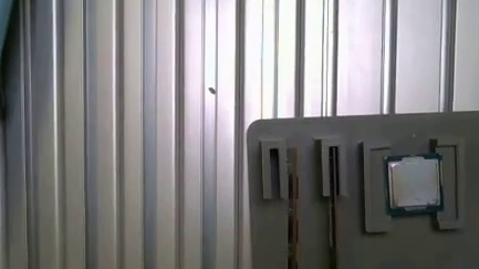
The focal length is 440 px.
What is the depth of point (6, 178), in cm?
29.0
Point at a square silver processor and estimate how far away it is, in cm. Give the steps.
Pixel: (414, 175)
Endpoints: (414, 156), (414, 211)
Apparent size = 211 − 156 = 55 px
Real size ≈ 3.5 cm
Distance from the camera = focal length × real size / apparent size = 440 × 3.5 / 55 = 28.0 cm
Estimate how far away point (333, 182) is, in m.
0.273
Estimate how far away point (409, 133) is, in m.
0.283
